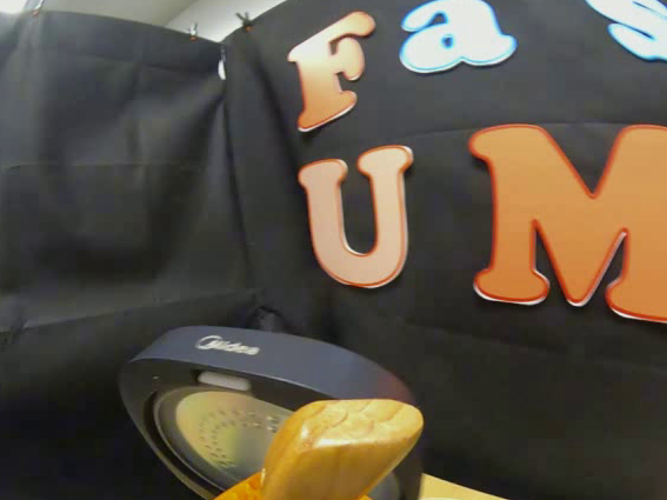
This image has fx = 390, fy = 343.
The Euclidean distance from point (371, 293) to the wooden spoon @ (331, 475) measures 0.664 m.
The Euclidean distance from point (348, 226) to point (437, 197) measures 0.207 m.
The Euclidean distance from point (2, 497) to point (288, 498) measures 1.006 m.
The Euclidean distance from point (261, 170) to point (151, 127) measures 0.345 m.
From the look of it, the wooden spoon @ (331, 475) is 0.070 m from the camera.
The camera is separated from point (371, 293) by 0.730 m.
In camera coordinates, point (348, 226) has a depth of 0.756 m.
